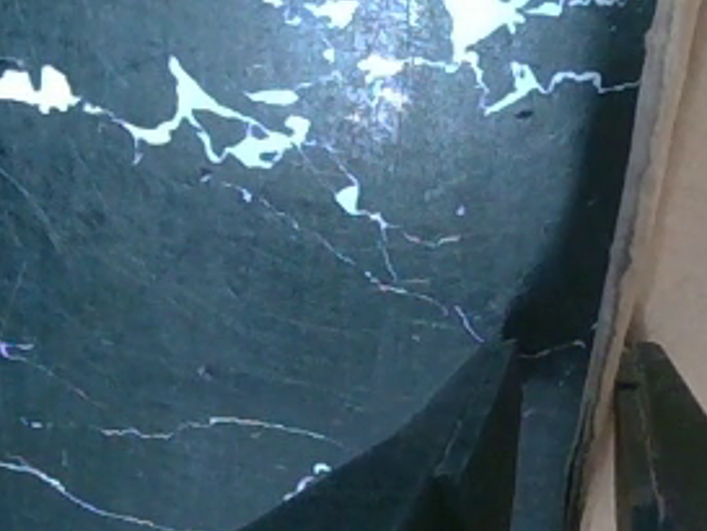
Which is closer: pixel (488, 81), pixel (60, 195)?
Pixel (488, 81).

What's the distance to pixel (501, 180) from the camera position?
14.5 cm.

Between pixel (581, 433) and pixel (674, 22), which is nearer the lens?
Pixel (674, 22).

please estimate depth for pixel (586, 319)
14.8 cm.

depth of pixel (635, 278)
14.4 cm.

